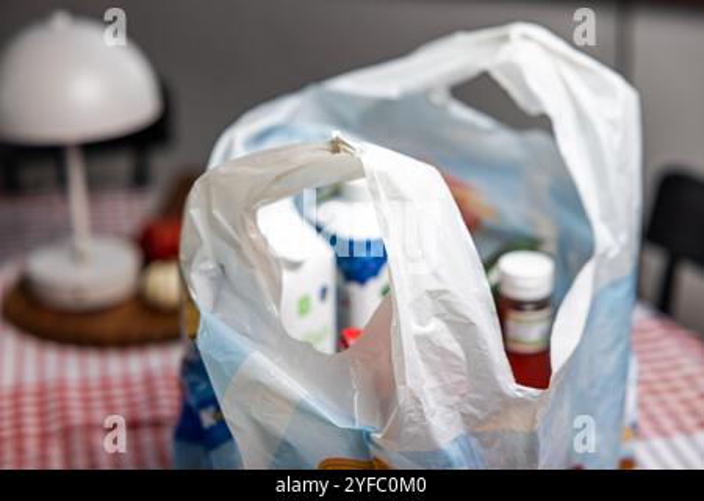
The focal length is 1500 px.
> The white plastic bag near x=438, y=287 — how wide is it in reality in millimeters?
352 mm
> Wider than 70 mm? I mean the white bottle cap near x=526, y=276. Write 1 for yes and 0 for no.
0
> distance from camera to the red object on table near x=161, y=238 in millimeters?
1640 mm
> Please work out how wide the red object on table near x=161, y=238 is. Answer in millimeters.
55 mm
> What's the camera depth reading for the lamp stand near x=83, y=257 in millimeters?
1622 mm
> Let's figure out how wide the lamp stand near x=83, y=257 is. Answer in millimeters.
120 mm
